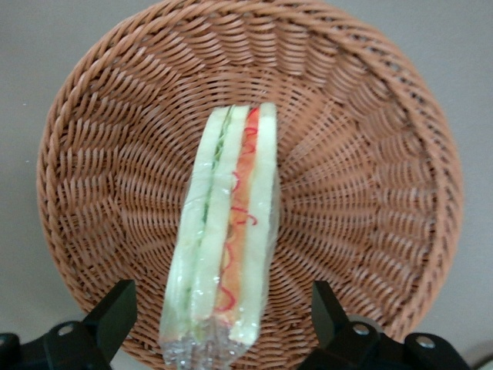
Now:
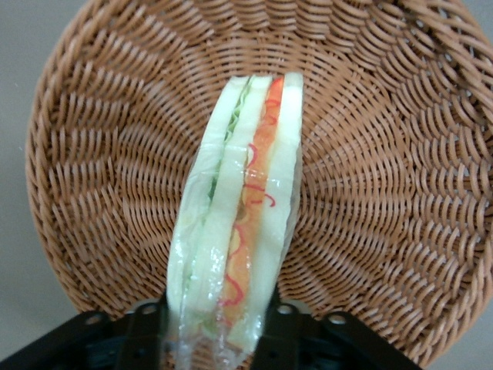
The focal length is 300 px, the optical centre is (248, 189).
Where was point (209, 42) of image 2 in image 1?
[200, 73]
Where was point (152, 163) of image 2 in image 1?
[149, 178]
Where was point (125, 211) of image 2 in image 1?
[123, 220]
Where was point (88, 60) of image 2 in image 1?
[94, 92]
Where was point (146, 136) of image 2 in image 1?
[144, 154]
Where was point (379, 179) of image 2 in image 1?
[347, 196]
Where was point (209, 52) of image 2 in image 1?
[200, 83]
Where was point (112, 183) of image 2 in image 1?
[112, 194]
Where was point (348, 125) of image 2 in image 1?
[321, 149]
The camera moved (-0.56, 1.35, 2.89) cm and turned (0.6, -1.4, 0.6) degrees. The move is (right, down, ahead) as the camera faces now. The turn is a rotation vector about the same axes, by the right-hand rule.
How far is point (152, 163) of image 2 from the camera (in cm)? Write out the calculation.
Match in image 1: (149, 178)
Lens distortion: small
Corrected for the turn = (149, 178) rotated by (-0.6, 1.4, -0.6) degrees = (157, 182)
Disparity in y = 182 - 163 = 19 px
Pixels from centre = 182 - 189 = -7 px
Depth = (focal length * move down - pixels from centre * move ahead) / disparity = (300 * 1.35 - (-7) * 2.89) / 19 = (405 - (-20.23)) / 19 = 425.23 / 19 = 22.4 cm
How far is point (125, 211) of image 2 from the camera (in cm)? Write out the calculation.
Match in image 1: (123, 220)
Lens distortion: small
Corrected for the turn = (123, 220) rotated by (-0.6, 1.4, -0.6) degrees = (132, 224)
Disparity in y = 224 - 211 = 13 px
Pixels from centre = 224 - 189 = 35 px
Depth = (focal length * move down - pixels from centre * move ahead) / disparity = (300 * 1.35 - 35 * 2.89) / 13 = (405 - 101.15) / 13 = 303.85 / 13 = 23.4 cm
